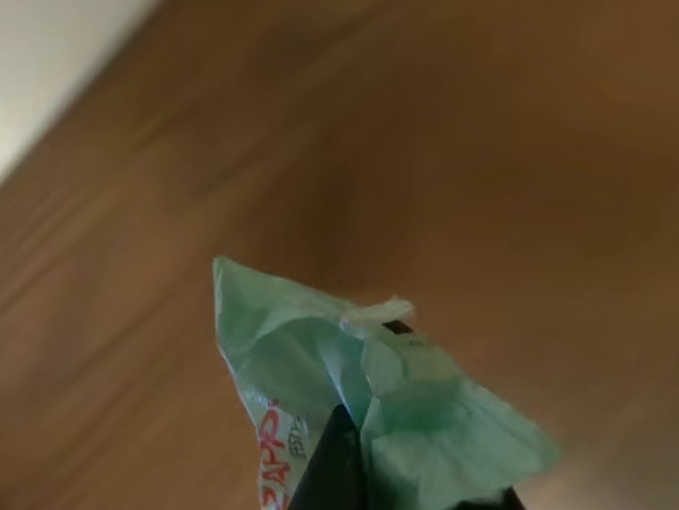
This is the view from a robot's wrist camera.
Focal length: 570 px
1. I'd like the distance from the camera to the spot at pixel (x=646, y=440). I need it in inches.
10.4 inches
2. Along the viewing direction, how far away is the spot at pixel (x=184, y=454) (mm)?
311 millimeters
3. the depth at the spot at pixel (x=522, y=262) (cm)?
28.1 centimeters
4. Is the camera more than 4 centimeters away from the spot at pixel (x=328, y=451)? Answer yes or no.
yes
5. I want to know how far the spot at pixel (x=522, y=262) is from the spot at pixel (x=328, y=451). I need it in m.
0.225 meters
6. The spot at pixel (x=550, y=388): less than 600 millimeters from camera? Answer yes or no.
yes
